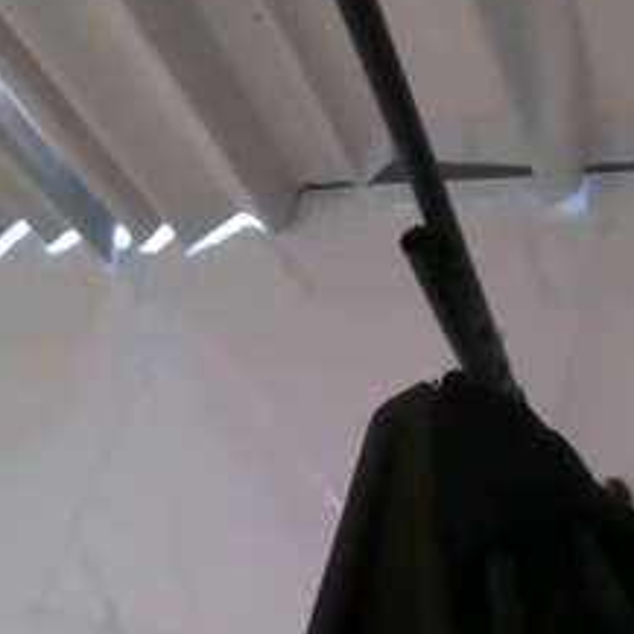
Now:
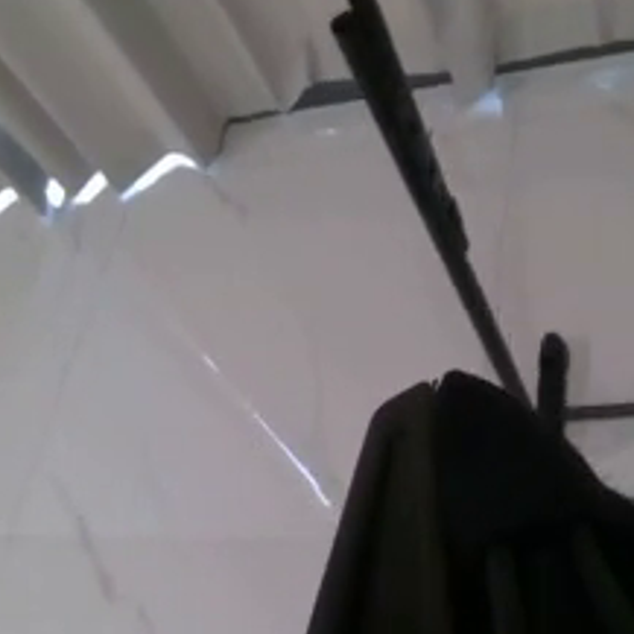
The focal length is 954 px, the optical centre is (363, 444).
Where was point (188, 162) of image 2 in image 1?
[258, 224]
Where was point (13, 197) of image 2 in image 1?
[77, 238]
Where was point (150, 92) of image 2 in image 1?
[221, 153]
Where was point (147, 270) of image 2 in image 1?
[204, 336]
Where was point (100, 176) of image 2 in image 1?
[168, 228]
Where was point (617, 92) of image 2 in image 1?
out of view
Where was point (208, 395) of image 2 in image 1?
[251, 485]
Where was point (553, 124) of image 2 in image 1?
out of view
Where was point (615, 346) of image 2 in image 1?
out of view
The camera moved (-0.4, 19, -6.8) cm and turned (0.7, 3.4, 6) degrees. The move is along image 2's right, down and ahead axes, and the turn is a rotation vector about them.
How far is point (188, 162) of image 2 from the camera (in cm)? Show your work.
Match in image 1: (258, 224)
Lens distortion: small
Without the rotation = (258, 224) rotated by (-0.7, -3.4, -6) degrees = (179, 250)
Parallax in y = 250 - 162 = 88 px
Pixels from centre = 250 - 444 = -194 px
Depth = (focal length · move down - pixels from centre · move ahead) / parallax = (954 · 19 - (-194) · (-6.8)) / 88 = (18126 - 1319.2) / 88 = 16806.8 / 88 = 191.0 cm
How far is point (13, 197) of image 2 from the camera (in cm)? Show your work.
Match in image 1: (77, 238)
Lens distortion: small
Without the rotation = (77, 238) rotated by (-0.7, -3.4, -6) degrees = (-5, 281)
Parallax in y = 281 - 197 = 84 px
Pixels from centre = 281 - 444 = -163 px
Depth = (focal length · move down - pixels from centre · move ahead) / parallax = (954 · 19 - (-163) · (-6.8)) / 84 = (18126 - 1108.4) / 84 = 17017.6 / 84 = 202.6 cm
